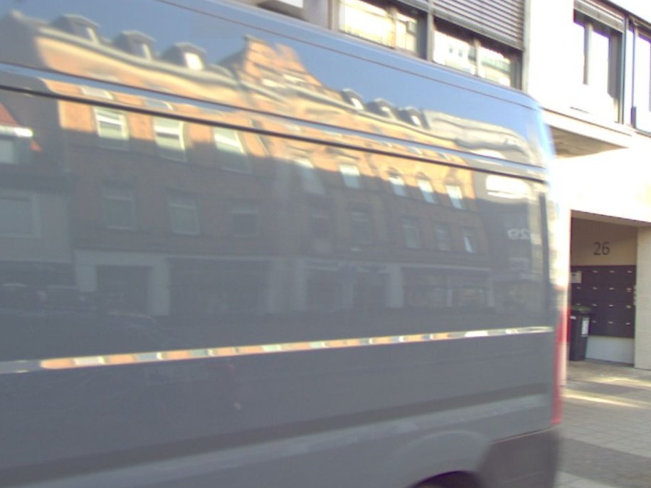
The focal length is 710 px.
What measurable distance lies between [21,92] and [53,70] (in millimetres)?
105

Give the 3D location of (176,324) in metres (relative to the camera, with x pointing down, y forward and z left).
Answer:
(0.23, 2.08, 0.44)

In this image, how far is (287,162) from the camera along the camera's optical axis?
7.81 feet

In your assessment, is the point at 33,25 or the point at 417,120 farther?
the point at 417,120

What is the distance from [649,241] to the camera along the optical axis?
12.9m

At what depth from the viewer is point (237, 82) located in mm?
2297

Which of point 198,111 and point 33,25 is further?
point 198,111

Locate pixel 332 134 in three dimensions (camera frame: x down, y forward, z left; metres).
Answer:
(-0.37, 2.53, -0.03)

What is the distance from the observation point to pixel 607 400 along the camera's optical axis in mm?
9003

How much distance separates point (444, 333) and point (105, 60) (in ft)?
5.17

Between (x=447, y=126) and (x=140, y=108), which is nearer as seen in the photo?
(x=140, y=108)

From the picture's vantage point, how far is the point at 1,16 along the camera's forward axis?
186cm

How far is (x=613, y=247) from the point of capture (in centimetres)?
1393

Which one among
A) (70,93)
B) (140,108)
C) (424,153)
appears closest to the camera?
(70,93)

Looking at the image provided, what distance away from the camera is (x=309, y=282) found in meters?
2.42

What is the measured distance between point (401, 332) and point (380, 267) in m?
0.26

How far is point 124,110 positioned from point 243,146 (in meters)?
0.40

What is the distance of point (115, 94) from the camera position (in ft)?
6.62

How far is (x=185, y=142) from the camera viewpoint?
2.16 metres

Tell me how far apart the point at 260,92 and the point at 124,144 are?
493 millimetres

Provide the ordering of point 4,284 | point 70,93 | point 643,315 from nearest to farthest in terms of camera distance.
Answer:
1. point 4,284
2. point 70,93
3. point 643,315

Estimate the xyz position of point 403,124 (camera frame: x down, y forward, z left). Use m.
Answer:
(-0.44, 2.78, -0.31)

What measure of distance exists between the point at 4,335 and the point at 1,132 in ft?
1.63
